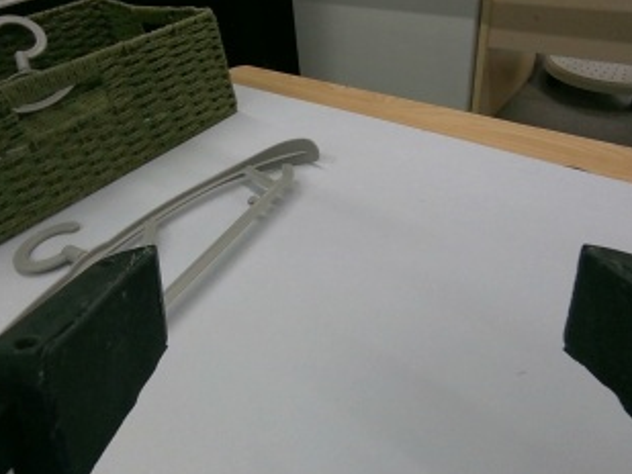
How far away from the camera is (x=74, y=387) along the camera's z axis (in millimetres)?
64

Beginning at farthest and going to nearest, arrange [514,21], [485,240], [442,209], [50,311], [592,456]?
[514,21], [442,209], [485,240], [592,456], [50,311]

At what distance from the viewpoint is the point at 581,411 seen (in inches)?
9.04

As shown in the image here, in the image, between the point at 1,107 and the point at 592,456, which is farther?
the point at 1,107

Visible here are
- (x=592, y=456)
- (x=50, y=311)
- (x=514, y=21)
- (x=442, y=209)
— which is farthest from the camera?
(x=514, y=21)

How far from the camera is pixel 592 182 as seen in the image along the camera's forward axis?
14.58 inches

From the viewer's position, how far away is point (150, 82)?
458 mm

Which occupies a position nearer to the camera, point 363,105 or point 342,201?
point 342,201

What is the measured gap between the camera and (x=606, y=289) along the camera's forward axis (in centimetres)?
8.1

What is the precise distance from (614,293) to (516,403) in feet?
0.608

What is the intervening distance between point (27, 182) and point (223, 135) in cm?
20.1

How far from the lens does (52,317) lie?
2.59 inches

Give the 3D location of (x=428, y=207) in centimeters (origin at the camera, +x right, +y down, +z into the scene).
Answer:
(9.5, -2.5, 37.2)

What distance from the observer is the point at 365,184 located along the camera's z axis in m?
0.406

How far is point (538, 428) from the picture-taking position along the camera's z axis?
22.6 cm

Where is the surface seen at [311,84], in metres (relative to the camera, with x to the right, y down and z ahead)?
(-0.005, -0.218, 0.635)

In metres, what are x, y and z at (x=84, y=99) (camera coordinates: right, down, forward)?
(-0.229, -0.137, 0.442)

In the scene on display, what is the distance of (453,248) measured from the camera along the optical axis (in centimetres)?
33.3

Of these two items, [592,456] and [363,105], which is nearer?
[592,456]

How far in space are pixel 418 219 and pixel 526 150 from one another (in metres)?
0.174

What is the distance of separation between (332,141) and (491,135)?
17.3cm

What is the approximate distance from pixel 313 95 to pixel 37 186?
0.346 m

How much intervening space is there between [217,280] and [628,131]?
164.5 cm
